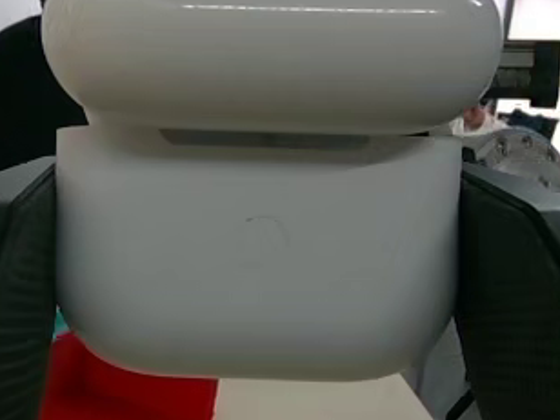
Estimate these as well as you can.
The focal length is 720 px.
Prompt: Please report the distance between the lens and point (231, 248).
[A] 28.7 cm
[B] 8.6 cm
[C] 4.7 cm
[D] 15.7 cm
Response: [B]

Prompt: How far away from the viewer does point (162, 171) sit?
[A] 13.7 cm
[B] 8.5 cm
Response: [B]

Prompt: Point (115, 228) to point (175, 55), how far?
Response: 2.3 cm

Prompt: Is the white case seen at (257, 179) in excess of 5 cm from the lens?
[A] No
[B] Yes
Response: [B]

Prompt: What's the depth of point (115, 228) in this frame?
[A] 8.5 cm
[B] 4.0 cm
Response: [A]

